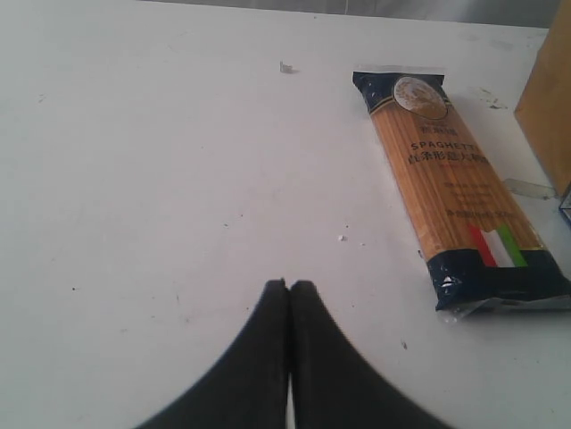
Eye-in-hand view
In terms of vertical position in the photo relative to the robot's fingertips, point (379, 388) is further down.
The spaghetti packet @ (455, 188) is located 278 mm from the end effector's fingertips.
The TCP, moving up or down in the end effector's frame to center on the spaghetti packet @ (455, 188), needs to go 49 mm down.
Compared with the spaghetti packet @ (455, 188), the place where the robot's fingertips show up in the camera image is lower.
